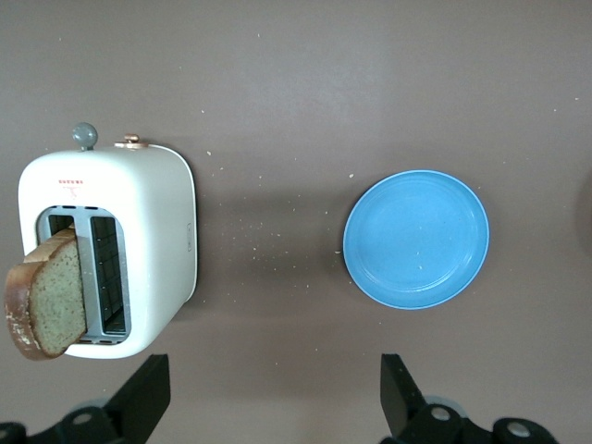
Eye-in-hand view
From the camera's perspective, should a hand pushing the toaster sideways away from the gripper start on its left or right side?
Right
Could the gripper sweep through the whole left half of the photo and hit the plate at pixel (416, 238)?
No
